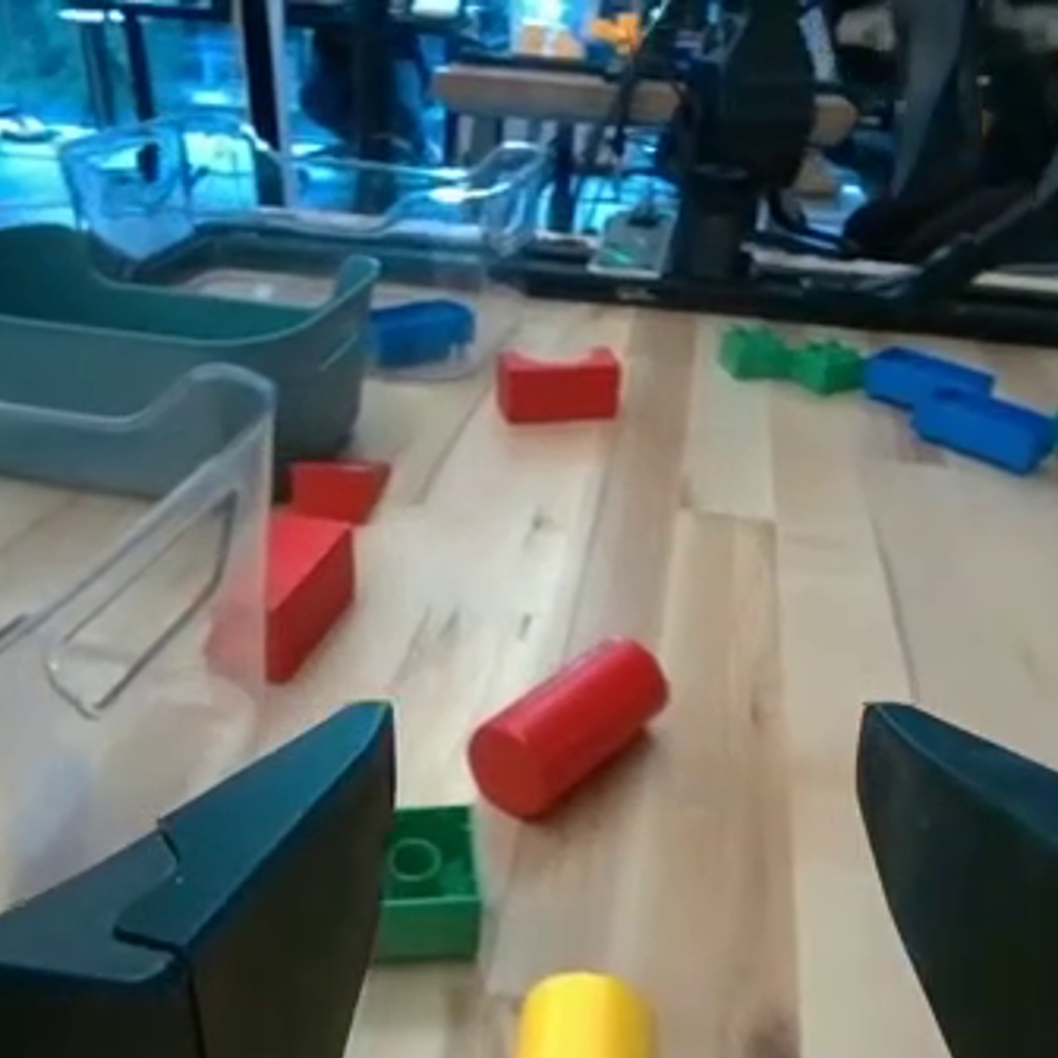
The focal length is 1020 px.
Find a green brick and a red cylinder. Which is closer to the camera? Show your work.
Green brick: pixel (429, 883), depth ~ 24.1 cm
Red cylinder: pixel (568, 725), depth ~ 28.4 cm
Depths: 24.1 < 28.4
Closer: green brick
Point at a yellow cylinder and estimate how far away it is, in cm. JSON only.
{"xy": [580, 1056], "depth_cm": 19.3}
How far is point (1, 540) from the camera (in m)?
0.403
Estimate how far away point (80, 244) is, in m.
0.530
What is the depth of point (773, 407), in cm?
56.3
